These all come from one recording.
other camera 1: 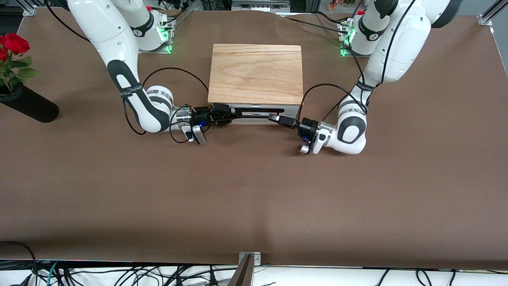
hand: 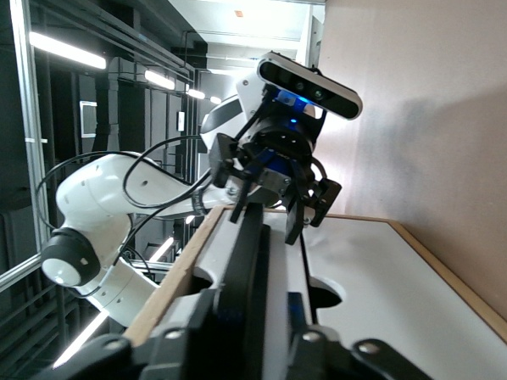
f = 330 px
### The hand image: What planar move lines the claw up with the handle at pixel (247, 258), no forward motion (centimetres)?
left by 0.4; up by 1.7

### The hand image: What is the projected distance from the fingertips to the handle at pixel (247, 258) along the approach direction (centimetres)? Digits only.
3.0

